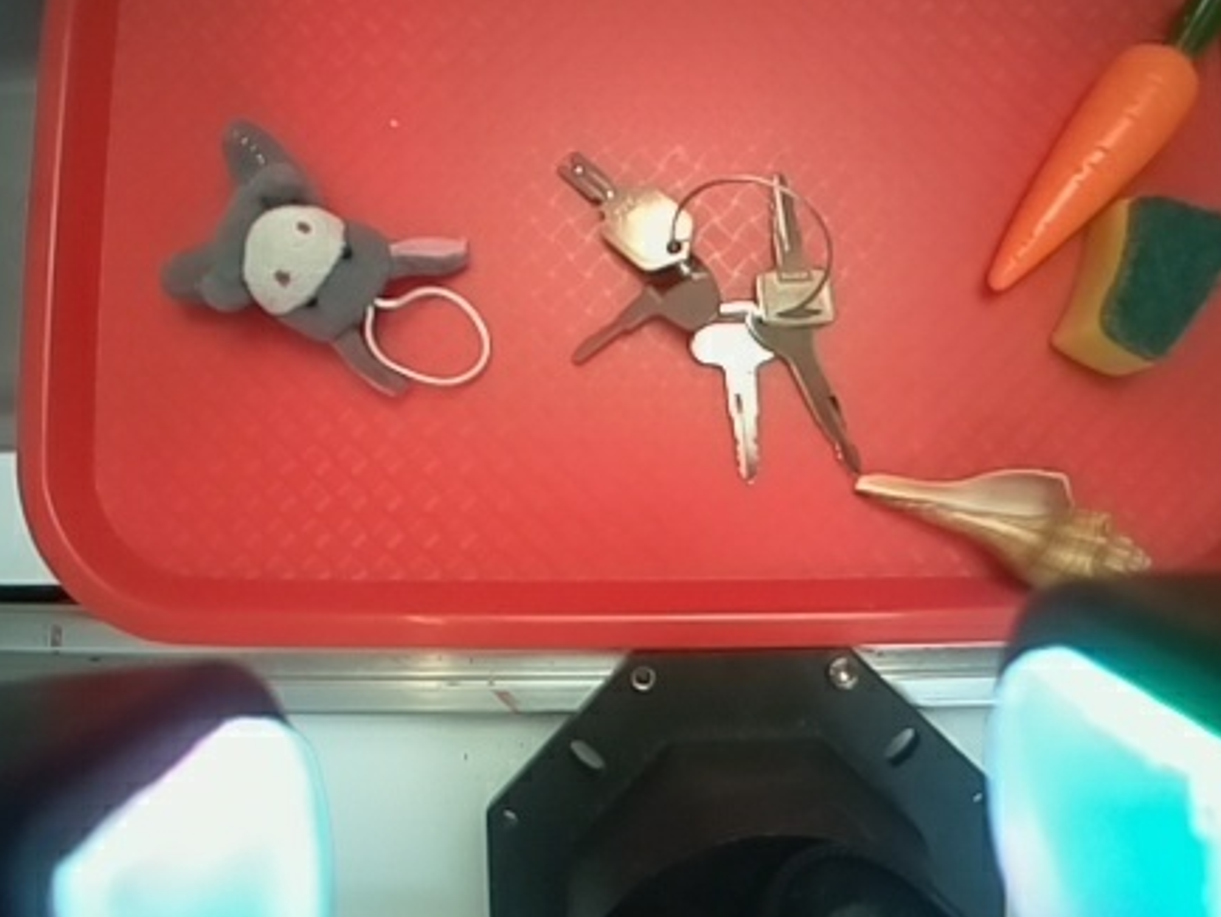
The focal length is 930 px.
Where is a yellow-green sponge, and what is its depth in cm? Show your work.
Position in the image: (1146, 279)
Edges: (1075, 358), (1197, 207)
Span in pixels = √((1197 - 1075)² + (358 - 207)²) = 194 px
Physical span ≈ 6.1 cm
Depth = focal length × physical span / span in pixels = 930 × 6.1 / 194 = 29.2 cm
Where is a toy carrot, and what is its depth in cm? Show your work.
Position in the image: (1098, 156)
Edges: (1081, 107), (1147, 164)
Span in pixels = √((1147 - 1081)² + (164 - 107)²) = 87 px
Physical span ≈ 2.8 cm
Depth = focal length × physical span / span in pixels = 930 × 2.8 / 87 = 29.9 cm
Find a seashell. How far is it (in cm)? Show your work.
Position in the image: (1011, 516)
Edges: (1002, 471), (1002, 561)
Span in pixels = 561 - 471 = 90 px
Physical span ≈ 2.7 cm
Depth = focal length × physical span / span in pixels = 930 × 2.7 / 90 = 27.9 cm
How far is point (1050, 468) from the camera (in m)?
0.290
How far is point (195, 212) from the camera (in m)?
0.289
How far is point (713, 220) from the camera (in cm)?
29.3
